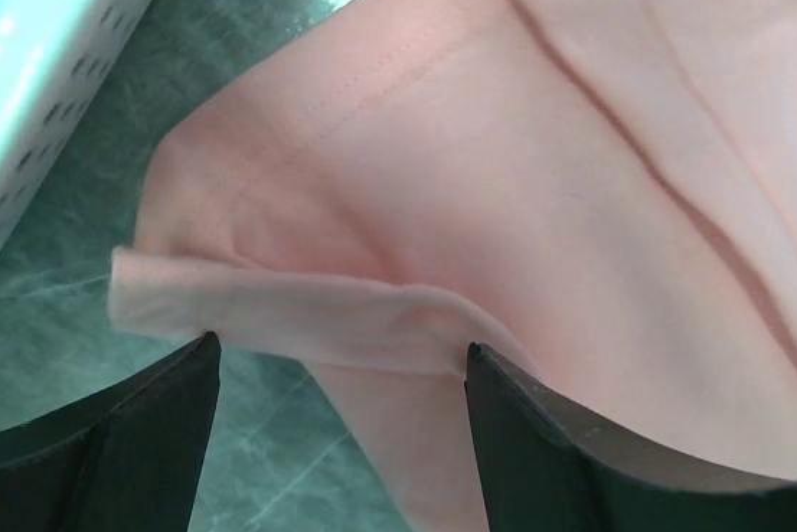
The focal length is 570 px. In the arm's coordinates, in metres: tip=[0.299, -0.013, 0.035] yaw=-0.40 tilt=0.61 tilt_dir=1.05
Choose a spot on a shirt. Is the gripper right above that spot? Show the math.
Shirt: at (337, 320)
Going straight down, the gripper lands at: (339, 331)
Gap right in the picture ≈ -0.001 m
Gap up in the picture ≈ 0.004 m
Picture right, in the arm's axes = (cos(yaw), sin(yaw)) = (cos(-0.40), sin(-0.40)) = (0.921, -0.389)
Picture up, in the arm's axes = (-sin(yaw), cos(yaw)) = (0.389, 0.921)
Move = gap right · picture right + gap up · picture up = -0.001 · (0.921, -0.389) + 0.004 · (0.389, 0.921) = (0.001, 0.004) m
Target = tip + move = (0.299, -0.013) + (0.001, 0.004) = (0.300, -0.009) m
Distance to move = √(0.001² + 0.004²) = 0.004 m
Lined up (within 0.02 m)? 0.004 < 0.02, so yes
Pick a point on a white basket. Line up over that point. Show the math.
White basket: at (7, 94)
Going straight down, the gripper lands at: (339, 331)
Gap right in the picture ≈ -0.044 m
Gap up in the picture ≈ 0.062 m
Picture right, in the arm's axes = (cos(yaw), sin(yaw)) = (cos(-0.40), sin(-0.40)) = (0.921, -0.389)
Picture up, in the arm's axes = (-sin(yaw), cos(yaw)) = (0.389, 0.921)
Move = gap right · picture right + gap up · picture up = -0.044 · (0.921, -0.389) + 0.062 · (0.389, 0.921) = (-0.016, 0.074) m
Target = tip + move = (0.299, -0.013) + (-0.016, 0.074) = (0.283, 0.061) m
Distance to move = √((-0.016)² + 0.074²) = 0.076 m
Already lined up (within 0.02 m)? 0.076 ≥ 0.02, so no
